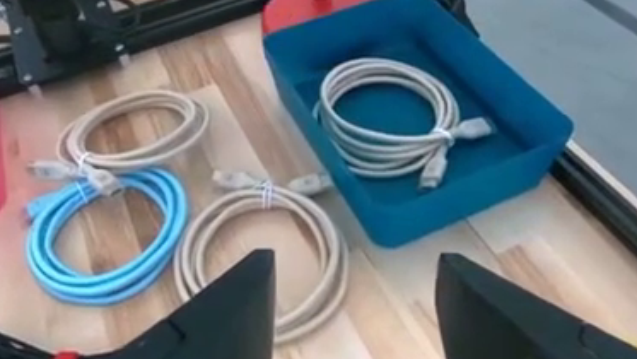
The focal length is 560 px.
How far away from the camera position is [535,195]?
493mm

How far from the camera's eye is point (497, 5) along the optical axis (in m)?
2.308

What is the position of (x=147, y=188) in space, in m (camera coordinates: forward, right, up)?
(0.511, -0.159, -0.009)

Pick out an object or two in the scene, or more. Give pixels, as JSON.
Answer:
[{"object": "cream cable", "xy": [393, 117]}]

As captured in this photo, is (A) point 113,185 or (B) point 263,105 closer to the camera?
(A) point 113,185

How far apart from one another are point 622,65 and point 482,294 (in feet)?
7.358

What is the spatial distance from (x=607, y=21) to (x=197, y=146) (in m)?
2.141

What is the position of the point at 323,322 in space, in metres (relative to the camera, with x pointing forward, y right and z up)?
(0.427, 0.004, -0.110)

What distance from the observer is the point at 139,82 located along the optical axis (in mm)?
638

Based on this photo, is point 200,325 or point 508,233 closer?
point 200,325

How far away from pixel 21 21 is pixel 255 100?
1.121ft

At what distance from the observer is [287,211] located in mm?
500

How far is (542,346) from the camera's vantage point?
0.220 feet

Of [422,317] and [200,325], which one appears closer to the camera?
[200,325]

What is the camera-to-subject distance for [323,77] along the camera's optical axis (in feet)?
2.020

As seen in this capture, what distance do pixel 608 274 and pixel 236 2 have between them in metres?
0.527

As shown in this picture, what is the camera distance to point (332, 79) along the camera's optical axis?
1.878 ft

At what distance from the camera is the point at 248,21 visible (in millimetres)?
704
